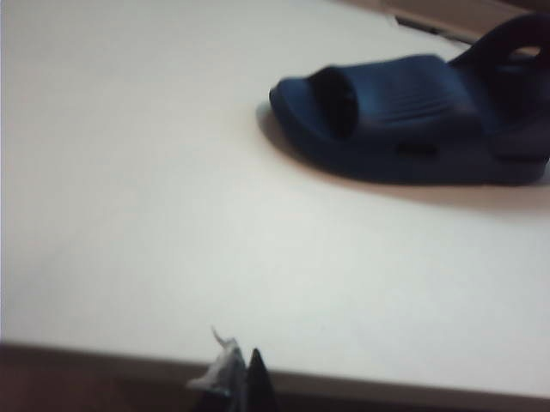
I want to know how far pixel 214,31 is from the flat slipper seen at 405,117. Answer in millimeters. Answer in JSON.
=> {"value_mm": 246}
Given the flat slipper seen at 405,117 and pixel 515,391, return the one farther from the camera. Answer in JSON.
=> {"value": "flat slipper seen at 405,117"}
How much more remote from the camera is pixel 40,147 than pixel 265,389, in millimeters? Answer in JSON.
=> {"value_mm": 170}
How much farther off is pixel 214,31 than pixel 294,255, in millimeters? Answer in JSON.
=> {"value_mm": 189}
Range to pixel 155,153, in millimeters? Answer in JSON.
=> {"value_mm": 273}
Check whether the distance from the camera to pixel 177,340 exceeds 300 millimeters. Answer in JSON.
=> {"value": false}
